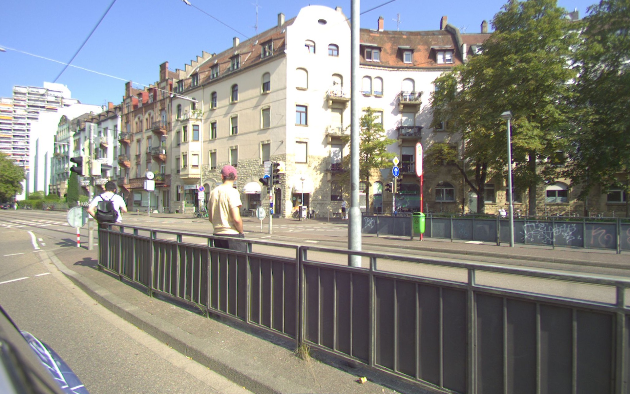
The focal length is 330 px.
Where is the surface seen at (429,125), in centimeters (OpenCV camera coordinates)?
(1221, -698, 3350)

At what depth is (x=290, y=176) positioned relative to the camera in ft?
100

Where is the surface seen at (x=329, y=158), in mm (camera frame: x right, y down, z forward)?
(1944, -3518, 31912)

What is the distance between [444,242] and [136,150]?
5093 centimetres

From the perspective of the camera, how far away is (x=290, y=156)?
3052cm

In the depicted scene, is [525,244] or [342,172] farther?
[342,172]

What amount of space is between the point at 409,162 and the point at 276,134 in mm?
13217

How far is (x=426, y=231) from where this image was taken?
11.9 metres

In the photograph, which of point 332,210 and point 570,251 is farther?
point 332,210

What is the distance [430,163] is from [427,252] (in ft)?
66.8

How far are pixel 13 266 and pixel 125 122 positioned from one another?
52647 millimetres

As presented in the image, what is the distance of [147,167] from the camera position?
48.3m

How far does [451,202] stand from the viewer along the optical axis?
33.0 meters

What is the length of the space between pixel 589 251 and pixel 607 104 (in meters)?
12.2

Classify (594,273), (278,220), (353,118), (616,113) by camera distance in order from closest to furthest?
1. (353,118)
2. (594,273)
3. (616,113)
4. (278,220)

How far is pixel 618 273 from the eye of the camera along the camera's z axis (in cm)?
699

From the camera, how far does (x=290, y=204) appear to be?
99.5 feet

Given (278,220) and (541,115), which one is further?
(278,220)

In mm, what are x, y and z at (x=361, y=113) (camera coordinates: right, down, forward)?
(420, -656, 2675)

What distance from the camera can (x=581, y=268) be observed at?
7481 mm

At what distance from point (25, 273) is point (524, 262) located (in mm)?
11616

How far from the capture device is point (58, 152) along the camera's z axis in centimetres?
7548

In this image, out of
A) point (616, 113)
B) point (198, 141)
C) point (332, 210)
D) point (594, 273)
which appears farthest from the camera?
point (198, 141)
